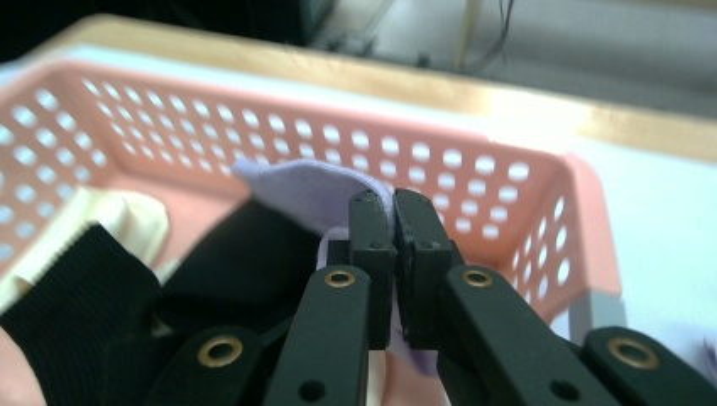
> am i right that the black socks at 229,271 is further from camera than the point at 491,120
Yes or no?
no
